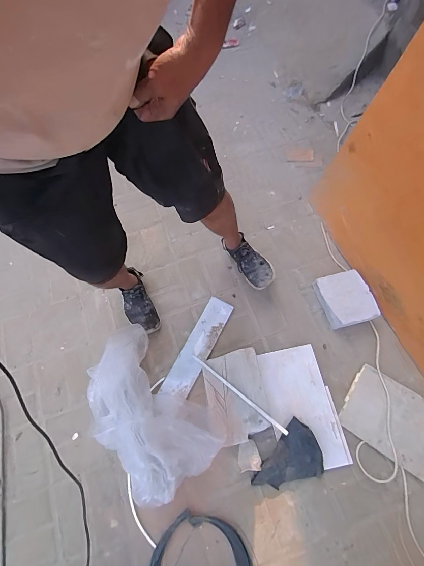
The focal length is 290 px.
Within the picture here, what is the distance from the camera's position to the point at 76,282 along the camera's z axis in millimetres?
1216

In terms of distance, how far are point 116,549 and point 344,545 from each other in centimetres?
69.5

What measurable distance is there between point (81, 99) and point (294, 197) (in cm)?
118.5

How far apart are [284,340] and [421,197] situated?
2.095 ft

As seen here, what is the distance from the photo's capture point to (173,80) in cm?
40.1

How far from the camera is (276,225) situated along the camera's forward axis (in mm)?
1295

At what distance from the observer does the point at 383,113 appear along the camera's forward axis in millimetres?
889

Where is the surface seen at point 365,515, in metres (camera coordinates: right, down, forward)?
(0.471, 0.715, 0.881)

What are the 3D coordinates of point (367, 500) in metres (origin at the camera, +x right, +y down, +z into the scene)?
(0.485, 0.679, 0.894)

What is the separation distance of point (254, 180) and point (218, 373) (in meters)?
0.927

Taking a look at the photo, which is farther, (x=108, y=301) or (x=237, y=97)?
(x=237, y=97)

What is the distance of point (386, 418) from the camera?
979 mm

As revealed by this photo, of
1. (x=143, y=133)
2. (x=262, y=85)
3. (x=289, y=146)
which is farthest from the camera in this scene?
(x=262, y=85)

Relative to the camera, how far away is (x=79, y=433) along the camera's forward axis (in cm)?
100.0

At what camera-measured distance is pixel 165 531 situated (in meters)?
0.886

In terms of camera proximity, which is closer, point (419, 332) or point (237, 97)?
point (419, 332)

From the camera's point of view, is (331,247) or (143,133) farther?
(331,247)

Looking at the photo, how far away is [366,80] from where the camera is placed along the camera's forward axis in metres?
1.603

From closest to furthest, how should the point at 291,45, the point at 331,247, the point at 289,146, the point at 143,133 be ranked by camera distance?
the point at 143,133, the point at 331,247, the point at 289,146, the point at 291,45

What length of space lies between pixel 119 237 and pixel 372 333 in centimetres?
97.6

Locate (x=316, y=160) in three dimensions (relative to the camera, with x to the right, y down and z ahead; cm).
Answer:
(54.2, -63.1, 147.8)

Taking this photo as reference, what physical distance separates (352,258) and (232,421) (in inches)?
30.95

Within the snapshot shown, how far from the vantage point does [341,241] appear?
1.201 m
